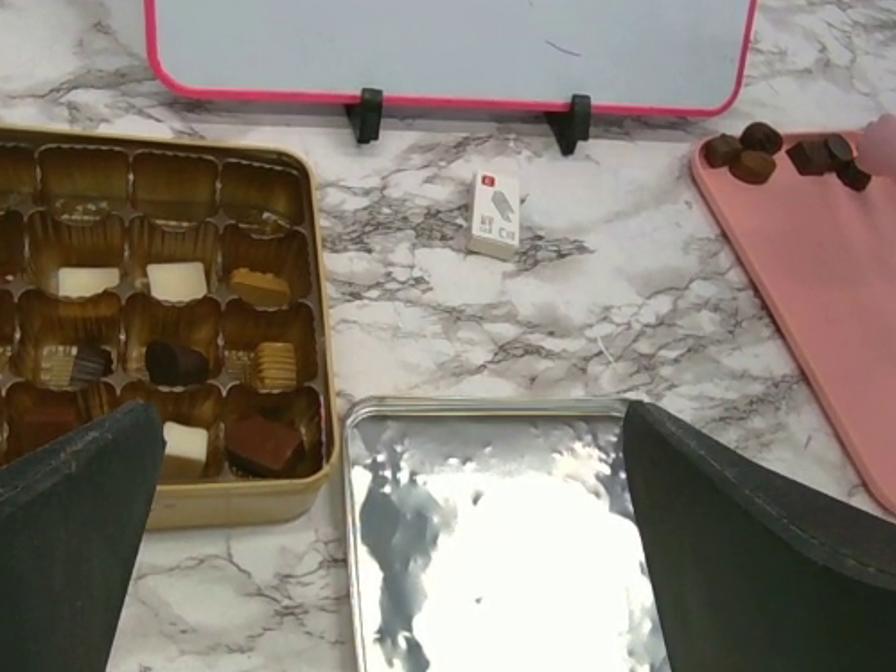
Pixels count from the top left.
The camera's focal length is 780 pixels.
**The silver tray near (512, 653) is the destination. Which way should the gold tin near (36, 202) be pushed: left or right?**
right

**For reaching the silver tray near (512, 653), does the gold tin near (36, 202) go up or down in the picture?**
down

